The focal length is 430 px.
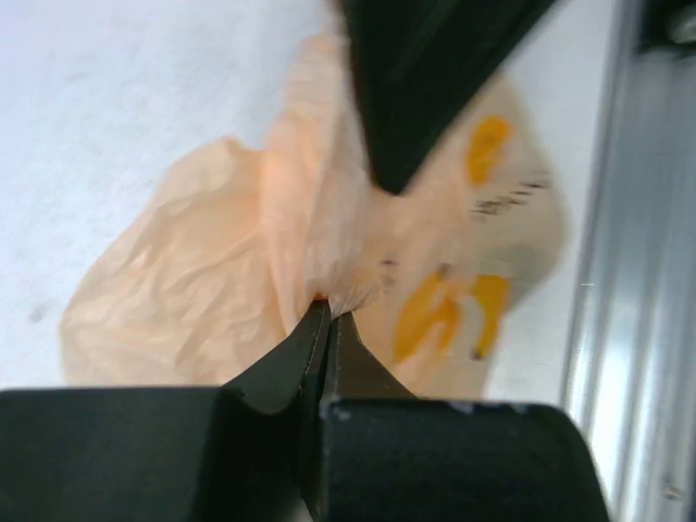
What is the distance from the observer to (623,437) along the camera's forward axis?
0.313 meters

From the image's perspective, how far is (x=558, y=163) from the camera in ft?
1.093

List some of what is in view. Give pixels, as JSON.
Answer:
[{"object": "bag", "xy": [327, 233]}]

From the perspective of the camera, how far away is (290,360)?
93 mm

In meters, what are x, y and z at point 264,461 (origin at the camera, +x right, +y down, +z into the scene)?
(-0.010, 0.023, 0.051)

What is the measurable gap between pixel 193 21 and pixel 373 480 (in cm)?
43.9

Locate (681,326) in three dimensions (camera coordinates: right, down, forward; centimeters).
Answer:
(25.0, 4.5, 31.5)

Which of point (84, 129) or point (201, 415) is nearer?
point (201, 415)

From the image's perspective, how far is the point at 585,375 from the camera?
12.56 inches

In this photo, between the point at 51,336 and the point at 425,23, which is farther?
the point at 51,336

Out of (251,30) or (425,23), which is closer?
(425,23)

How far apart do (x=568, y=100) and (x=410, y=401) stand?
376 mm

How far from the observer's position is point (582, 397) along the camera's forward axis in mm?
318

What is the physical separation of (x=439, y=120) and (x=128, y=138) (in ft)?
1.087

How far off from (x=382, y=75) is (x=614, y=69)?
0.308m

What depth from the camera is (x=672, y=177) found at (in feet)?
1.063

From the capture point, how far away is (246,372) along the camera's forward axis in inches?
3.41

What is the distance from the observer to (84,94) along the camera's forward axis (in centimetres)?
38.1
